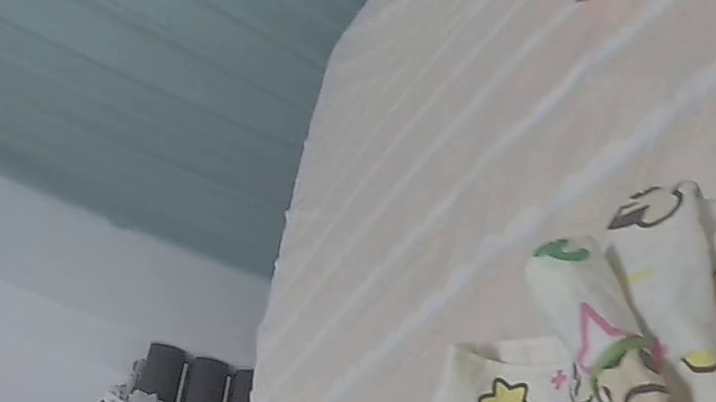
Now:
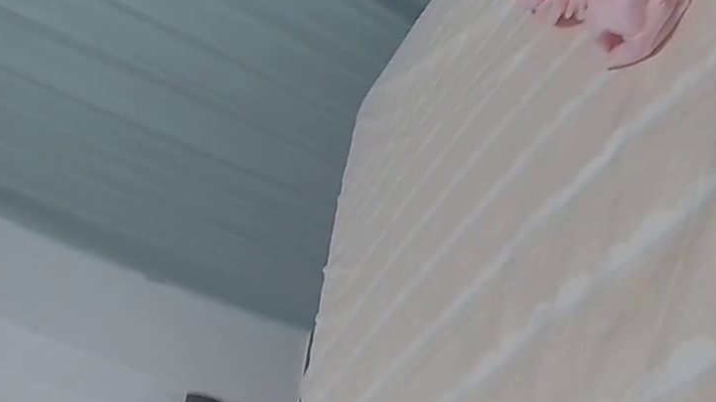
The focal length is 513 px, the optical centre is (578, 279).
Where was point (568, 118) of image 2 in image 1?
[532, 51]
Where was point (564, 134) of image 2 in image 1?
[527, 67]
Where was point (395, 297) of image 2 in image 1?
[351, 237]
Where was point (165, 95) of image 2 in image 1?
[136, 37]
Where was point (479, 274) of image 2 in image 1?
[432, 210]
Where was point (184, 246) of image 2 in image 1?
[152, 193]
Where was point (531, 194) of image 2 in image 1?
[490, 128]
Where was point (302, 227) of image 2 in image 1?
[272, 176]
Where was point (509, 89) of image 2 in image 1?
[478, 26]
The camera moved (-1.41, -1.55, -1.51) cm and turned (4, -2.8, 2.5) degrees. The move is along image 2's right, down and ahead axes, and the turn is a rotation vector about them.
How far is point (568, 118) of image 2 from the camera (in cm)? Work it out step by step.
In image 1: (532, 51)
Lens distortion: too large to triangulate
Estimated depth ≈ 36.5 cm
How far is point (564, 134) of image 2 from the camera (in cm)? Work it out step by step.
In image 1: (527, 67)
Lens distortion: too large to triangulate
Estimated depth ≈ 36.1 cm
